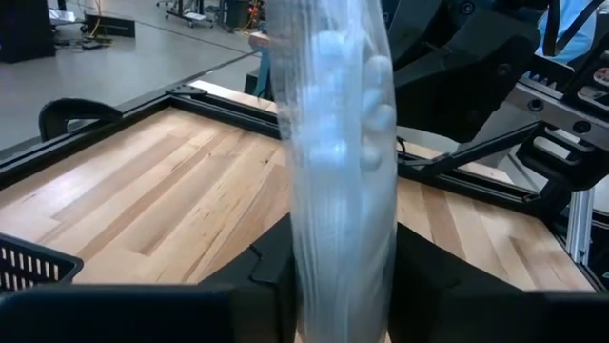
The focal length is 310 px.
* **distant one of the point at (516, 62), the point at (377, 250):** point at (516, 62)
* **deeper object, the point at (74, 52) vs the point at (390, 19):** point at (74, 52)
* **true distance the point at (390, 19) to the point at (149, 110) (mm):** 508
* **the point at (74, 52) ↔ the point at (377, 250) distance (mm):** 4053
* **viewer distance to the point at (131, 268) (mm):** 286
